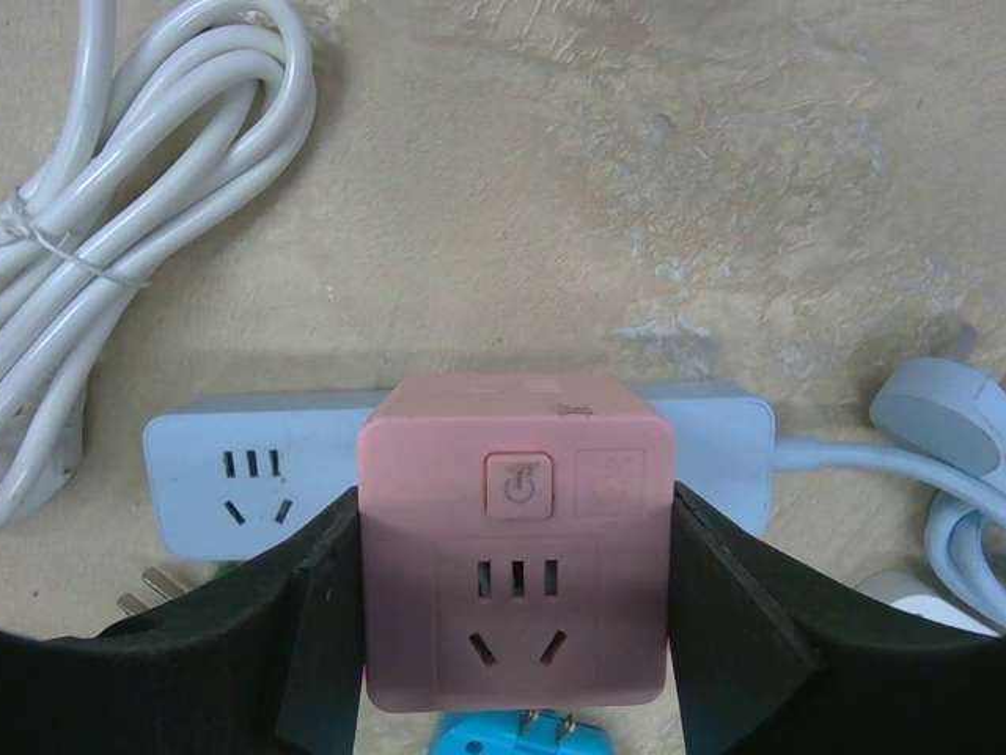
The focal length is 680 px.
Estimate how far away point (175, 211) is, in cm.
17.8
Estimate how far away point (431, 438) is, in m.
0.120
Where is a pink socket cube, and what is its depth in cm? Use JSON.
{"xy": [514, 463], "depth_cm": 12.0}
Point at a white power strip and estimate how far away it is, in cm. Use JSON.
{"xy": [250, 455], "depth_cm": 18.6}
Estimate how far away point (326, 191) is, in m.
0.196
